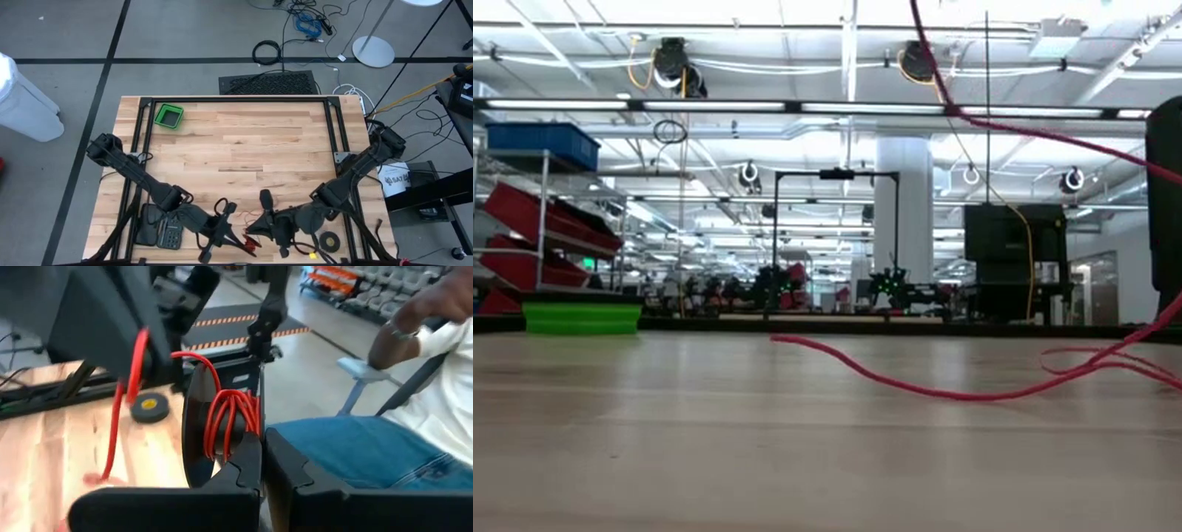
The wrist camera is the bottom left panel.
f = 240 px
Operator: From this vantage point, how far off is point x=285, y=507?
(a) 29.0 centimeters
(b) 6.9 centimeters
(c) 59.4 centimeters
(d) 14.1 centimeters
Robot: b
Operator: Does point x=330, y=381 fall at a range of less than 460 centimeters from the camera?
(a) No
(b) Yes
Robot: b
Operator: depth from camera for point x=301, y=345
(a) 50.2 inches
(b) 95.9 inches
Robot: b
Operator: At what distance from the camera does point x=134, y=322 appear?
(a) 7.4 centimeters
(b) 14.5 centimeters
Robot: a
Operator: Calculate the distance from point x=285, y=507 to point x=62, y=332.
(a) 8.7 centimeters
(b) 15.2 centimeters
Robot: a
